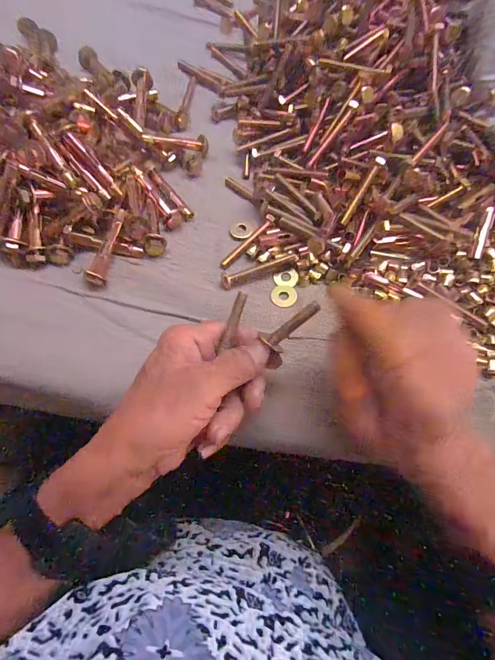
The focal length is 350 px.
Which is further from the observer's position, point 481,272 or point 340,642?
point 481,272

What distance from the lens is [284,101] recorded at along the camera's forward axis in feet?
1.078

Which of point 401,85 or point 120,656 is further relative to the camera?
point 401,85

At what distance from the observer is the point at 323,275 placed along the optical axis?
0.292 metres

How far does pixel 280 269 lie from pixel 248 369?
115 millimetres

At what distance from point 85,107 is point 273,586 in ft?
1.403

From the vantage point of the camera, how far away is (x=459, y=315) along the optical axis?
26.5 cm

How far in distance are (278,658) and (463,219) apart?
340 mm

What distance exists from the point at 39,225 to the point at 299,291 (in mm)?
217

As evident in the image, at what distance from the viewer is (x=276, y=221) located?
305 millimetres

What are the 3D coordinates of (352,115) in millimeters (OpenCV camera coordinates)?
(91, -187, 304)

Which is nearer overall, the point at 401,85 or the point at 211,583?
the point at 211,583

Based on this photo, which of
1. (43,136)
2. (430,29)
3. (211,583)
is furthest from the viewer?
(430,29)

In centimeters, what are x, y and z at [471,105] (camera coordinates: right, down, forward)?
(20.5, -20.5, 31.9)

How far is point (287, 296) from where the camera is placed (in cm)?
29.0

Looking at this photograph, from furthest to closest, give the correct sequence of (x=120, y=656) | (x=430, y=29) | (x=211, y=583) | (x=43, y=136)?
(x=430, y=29), (x=43, y=136), (x=211, y=583), (x=120, y=656)

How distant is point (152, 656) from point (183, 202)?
1.041 feet

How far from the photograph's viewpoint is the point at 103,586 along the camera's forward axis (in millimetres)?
219

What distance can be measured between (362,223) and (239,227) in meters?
0.106

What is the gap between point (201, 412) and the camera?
7.59 inches

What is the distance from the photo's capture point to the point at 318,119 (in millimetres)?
321

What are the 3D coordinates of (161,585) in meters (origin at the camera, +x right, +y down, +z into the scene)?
(-0.053, 0.159, 0.218)

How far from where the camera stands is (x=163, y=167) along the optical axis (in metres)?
0.326
